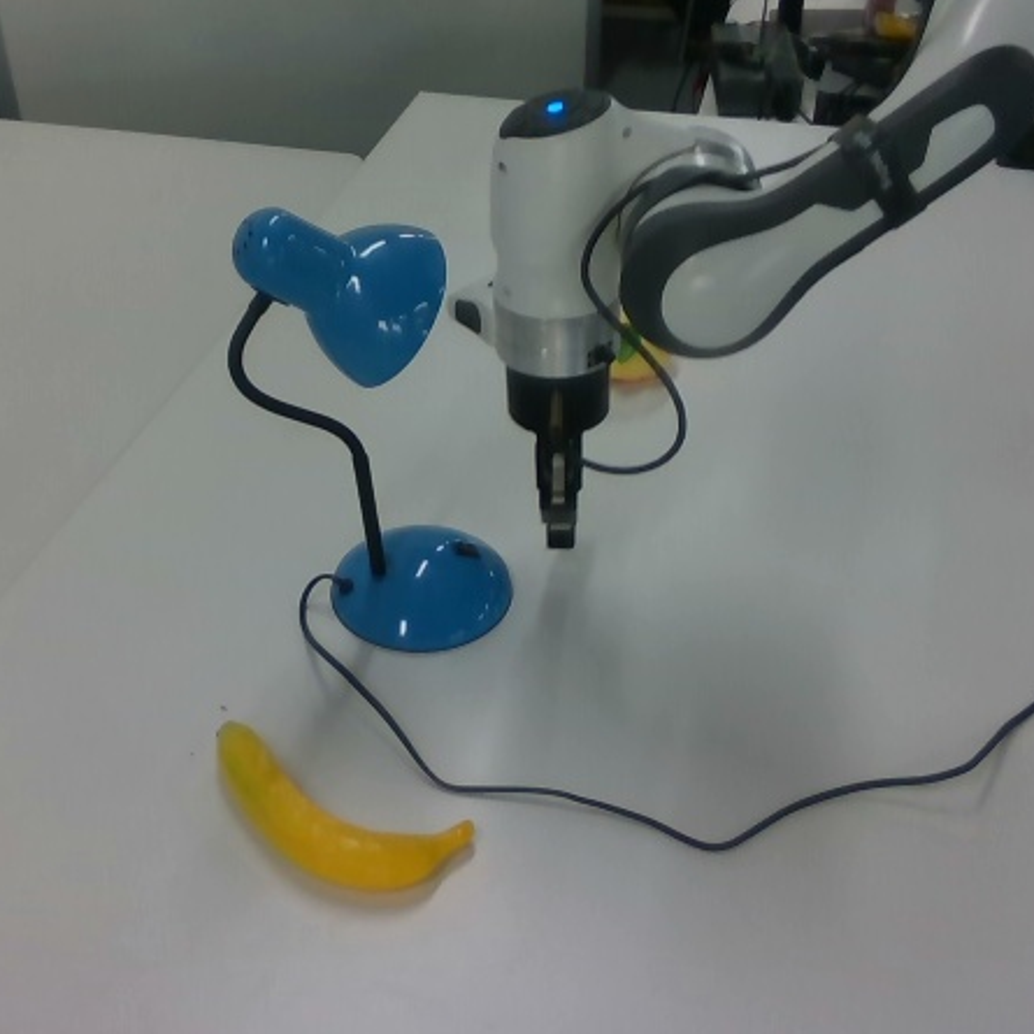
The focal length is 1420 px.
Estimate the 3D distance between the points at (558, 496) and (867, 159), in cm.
32.2
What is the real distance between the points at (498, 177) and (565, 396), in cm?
16.4
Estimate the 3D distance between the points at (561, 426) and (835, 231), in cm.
24.9
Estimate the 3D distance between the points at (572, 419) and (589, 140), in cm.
20.5
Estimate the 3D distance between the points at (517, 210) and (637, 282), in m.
0.10
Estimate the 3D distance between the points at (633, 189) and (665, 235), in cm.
8.6
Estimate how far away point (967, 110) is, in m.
0.78
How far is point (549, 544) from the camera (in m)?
1.09
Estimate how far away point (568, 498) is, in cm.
99.8
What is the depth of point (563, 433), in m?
0.99
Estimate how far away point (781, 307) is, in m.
0.83
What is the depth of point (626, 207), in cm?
89.1
